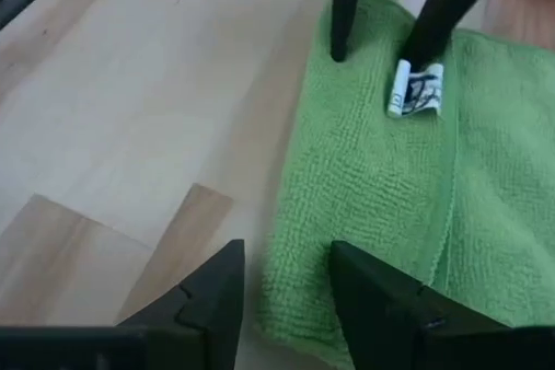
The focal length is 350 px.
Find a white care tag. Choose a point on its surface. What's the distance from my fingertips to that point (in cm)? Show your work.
Where the fingertips would meet: at (289, 251), depth: about 10.9 cm
White care tag: at (417, 90), depth: about 14.2 cm
Forward = object depth - fingertip depth = 14.2 - 10.9 = 3.3 cm
Right of the fingertips: about 5.5 cm
Down from the fingertips: about -5.9 cm
Distance = sqrt(forward^2 + right^2 + down^2) = sqrt(3.3^2 + 5.5^2 + (-5.9)^2) = 8.7 cm
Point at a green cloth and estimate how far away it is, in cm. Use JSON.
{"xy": [461, 192], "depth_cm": 12.9}
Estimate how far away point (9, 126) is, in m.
0.120
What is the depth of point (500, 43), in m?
0.166
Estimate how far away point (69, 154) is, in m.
0.118
